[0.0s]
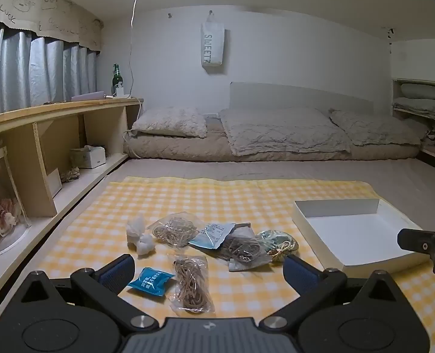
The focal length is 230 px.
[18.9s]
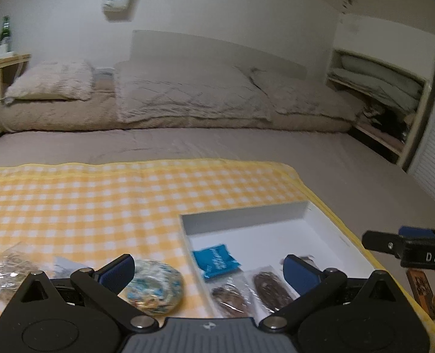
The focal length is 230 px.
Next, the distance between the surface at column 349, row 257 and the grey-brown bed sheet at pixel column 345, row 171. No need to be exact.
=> 56 cm
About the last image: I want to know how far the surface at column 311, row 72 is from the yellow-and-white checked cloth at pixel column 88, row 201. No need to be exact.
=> 165 cm
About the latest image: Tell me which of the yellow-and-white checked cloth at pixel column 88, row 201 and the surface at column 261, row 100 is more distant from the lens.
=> The surface at column 261, row 100
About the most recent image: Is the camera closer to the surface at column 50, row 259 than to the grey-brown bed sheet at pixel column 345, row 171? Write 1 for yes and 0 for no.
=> 1
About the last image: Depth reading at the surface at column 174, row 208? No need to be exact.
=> 46 cm
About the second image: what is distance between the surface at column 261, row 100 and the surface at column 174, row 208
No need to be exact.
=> 80 cm
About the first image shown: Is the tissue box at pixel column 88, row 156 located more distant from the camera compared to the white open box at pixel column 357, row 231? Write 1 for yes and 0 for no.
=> 1
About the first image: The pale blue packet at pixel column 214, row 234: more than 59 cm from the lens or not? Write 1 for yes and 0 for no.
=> 0
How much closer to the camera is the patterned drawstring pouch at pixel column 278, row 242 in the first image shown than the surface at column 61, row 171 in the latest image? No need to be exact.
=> 7 cm
